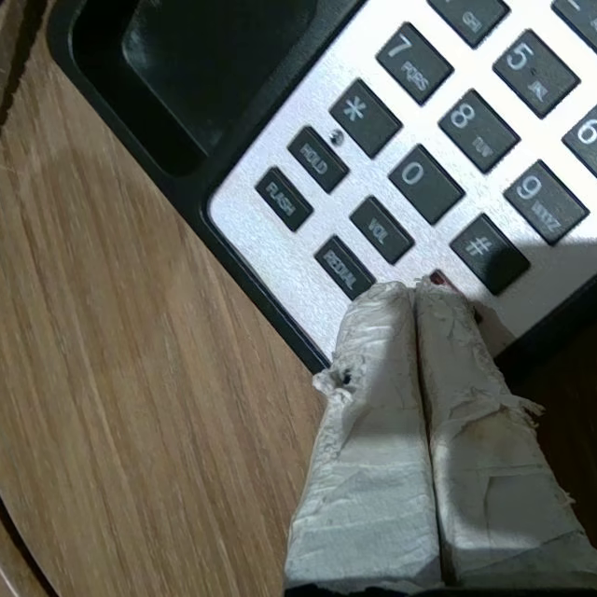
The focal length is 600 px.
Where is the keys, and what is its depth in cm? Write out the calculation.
Pixel: (478, 130)
Edges: (454, 106), (501, 156)
Size in pixels = √((501 − 454)² + (156 − 106)²) = 69 px
Real size ≈ 1.4 cm
Depth = focal length × real size ÷ size in pixels = 600 × 1.4 ÷ 69 = 12.2 cm
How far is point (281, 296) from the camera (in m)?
0.15
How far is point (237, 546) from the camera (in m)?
0.19
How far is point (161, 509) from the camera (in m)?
0.20
